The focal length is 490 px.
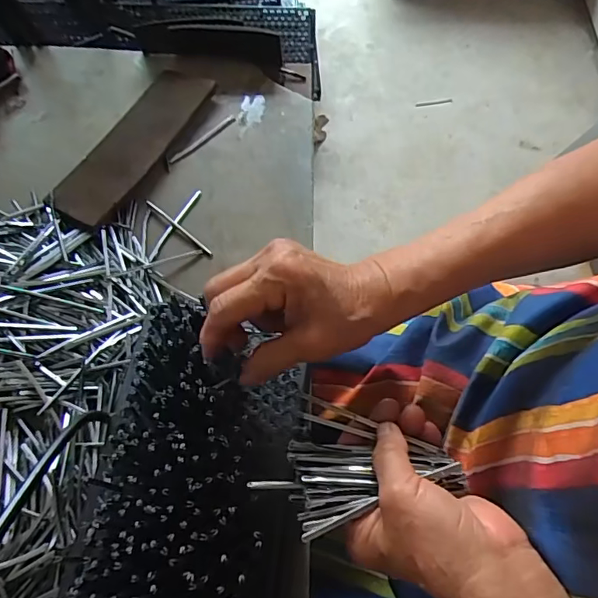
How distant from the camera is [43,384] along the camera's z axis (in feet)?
1.49

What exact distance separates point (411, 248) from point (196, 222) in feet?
0.97

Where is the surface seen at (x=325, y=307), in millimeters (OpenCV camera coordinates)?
(16, 5, 298)

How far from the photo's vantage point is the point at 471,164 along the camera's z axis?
125.7 centimetres

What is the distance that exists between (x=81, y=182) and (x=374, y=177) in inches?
32.74

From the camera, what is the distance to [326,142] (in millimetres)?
1289

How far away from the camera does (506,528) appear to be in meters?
0.27

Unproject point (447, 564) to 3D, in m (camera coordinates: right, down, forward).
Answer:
(0.075, 0.134, 0.250)

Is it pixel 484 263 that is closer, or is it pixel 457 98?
pixel 484 263

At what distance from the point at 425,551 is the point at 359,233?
96.4cm

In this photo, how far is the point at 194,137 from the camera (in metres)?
0.60

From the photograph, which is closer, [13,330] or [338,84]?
[13,330]

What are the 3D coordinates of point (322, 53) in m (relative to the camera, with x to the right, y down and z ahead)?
(0.070, -0.724, 1.460)

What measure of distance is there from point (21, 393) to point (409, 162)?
41.97 inches

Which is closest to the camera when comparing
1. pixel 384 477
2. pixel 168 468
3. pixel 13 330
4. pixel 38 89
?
pixel 384 477

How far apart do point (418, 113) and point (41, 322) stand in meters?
1.16

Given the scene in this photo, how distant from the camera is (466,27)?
1.50 m

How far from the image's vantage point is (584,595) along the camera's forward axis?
242mm

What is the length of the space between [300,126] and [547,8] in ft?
4.56

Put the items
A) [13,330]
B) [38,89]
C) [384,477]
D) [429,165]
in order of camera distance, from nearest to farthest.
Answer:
[384,477], [13,330], [38,89], [429,165]

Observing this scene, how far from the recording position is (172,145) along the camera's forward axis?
1.945 ft

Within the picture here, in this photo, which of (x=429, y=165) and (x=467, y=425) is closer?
(x=467, y=425)

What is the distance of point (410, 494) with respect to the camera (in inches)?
10.69
